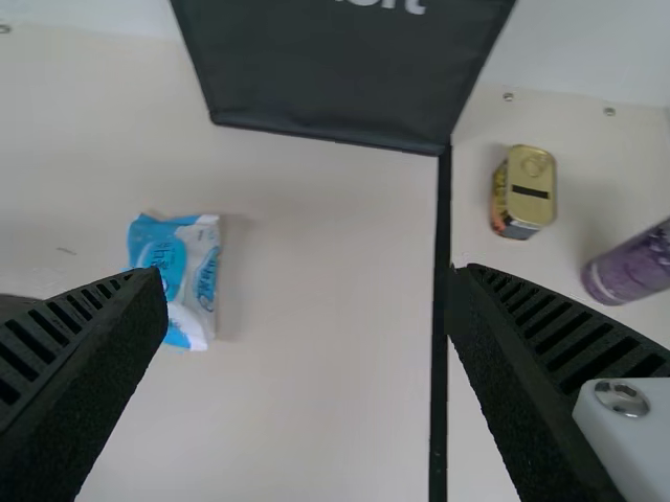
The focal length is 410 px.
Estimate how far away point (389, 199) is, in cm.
49.0
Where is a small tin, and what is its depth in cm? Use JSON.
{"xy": [525, 180], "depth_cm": 45.8}
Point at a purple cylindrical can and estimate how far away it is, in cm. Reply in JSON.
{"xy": [631, 272], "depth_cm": 39.8}
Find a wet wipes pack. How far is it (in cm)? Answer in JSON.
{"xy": [182, 246], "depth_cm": 39.3}
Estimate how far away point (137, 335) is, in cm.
9.8
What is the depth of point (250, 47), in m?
0.404
